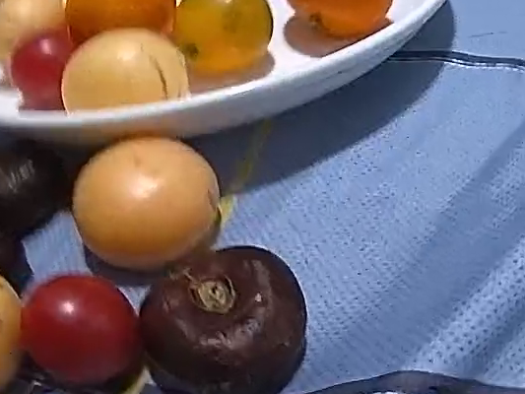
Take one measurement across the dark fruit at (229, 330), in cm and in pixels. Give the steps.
True span ≈ 4.1 cm
Edge pixels: (144, 349), (306, 315)
Span in pixels = √((306 - 144)² + (349 - 315)²) = 166 px
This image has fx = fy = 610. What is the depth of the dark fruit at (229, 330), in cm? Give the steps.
Depth = focal length · true span / span in pixels = 610 · 4.1 / 166 = 15.1 cm
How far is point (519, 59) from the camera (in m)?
0.226
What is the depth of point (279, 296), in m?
0.146
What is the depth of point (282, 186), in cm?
19.8
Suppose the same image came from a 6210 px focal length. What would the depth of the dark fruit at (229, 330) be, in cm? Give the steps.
Depth = focal length · true span / span in pixels = 6210 · 4.1 / 166 = 153.4 cm
